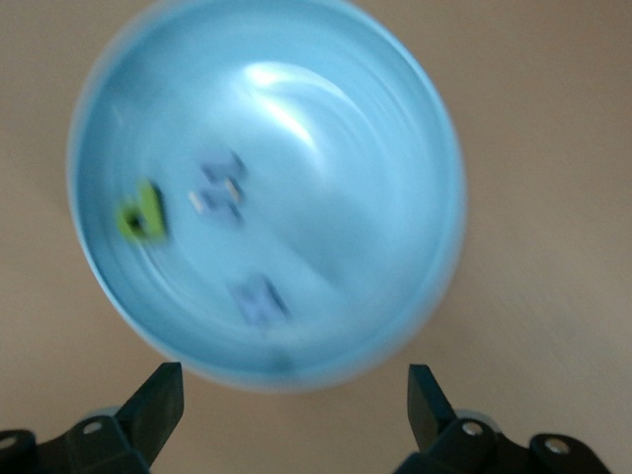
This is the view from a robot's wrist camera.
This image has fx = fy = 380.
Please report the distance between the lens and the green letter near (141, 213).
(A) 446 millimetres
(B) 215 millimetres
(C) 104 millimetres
(B) 215 millimetres
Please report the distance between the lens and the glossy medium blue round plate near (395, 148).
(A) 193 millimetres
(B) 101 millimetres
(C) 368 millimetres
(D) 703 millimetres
(A) 193 millimetres
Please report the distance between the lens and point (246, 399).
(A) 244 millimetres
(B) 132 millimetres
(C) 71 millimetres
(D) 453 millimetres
(A) 244 millimetres
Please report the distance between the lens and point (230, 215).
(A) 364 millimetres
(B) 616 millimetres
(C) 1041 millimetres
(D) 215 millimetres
(D) 215 millimetres
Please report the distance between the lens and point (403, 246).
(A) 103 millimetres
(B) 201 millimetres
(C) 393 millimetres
(B) 201 millimetres
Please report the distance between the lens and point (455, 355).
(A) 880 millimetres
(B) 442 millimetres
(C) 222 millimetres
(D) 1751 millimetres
(C) 222 millimetres
